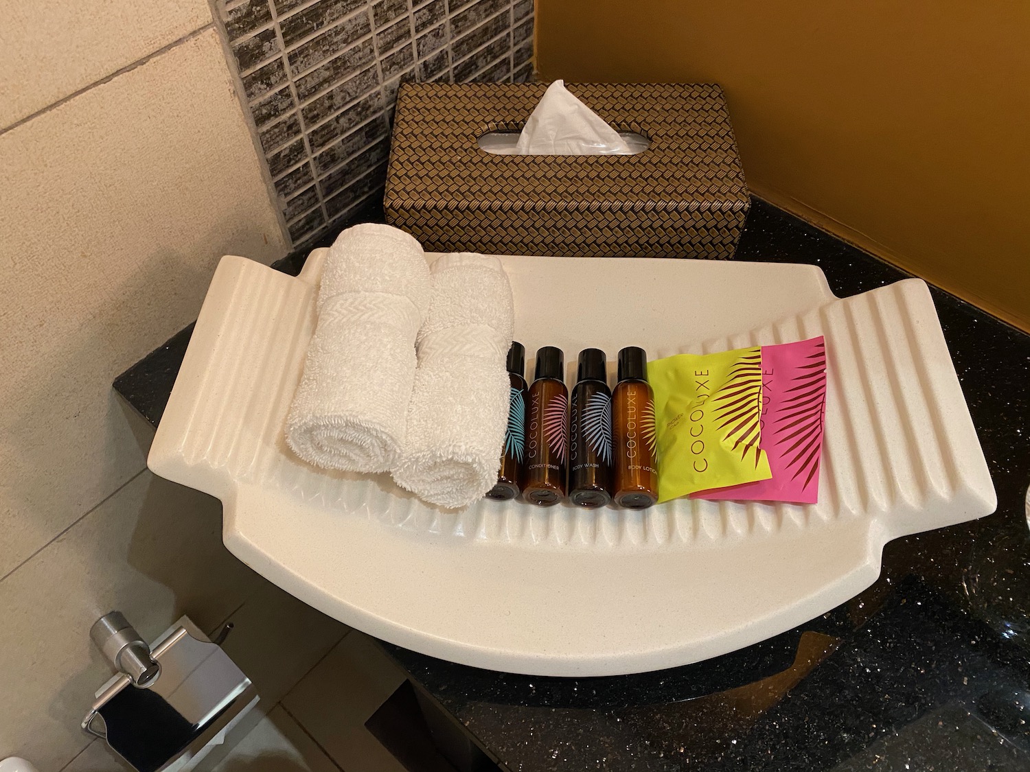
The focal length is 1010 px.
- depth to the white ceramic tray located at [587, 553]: 59.8 cm
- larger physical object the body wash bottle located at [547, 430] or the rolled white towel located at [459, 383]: the rolled white towel
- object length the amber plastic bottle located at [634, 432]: 9.9 cm
